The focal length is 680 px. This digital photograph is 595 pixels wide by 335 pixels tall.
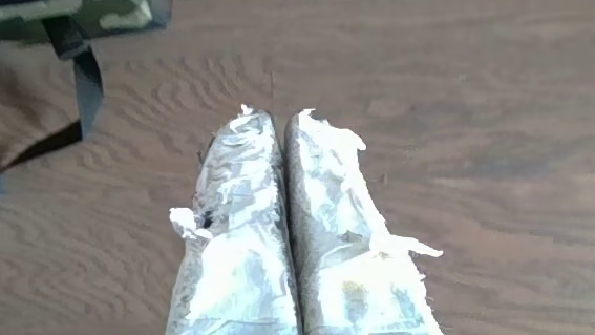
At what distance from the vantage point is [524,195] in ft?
2.162

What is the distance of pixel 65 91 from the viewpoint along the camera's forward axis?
26.15 inches

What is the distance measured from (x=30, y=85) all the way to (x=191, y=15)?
0.178 m

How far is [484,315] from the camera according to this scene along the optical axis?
64.1cm

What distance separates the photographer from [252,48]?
0.677 m

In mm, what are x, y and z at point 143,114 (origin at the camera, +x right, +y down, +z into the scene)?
(-154, -52, 663)

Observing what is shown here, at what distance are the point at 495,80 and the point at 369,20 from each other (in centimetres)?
13.3

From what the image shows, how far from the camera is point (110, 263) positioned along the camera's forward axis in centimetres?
64.0

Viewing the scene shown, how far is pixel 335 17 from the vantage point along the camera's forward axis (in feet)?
2.243

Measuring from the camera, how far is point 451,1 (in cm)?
68.8

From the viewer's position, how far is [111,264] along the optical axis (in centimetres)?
64.0

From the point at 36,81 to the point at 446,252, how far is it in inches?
17.11

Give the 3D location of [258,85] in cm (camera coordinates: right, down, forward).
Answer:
(-4.0, -8.0, 67.0)

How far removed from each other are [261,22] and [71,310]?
0.338 metres

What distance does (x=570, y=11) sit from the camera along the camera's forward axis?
27.13 inches

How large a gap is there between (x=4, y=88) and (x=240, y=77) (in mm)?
241

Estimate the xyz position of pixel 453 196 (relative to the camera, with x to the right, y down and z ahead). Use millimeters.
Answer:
(144, 28, 656)

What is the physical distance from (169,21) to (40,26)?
0.142m
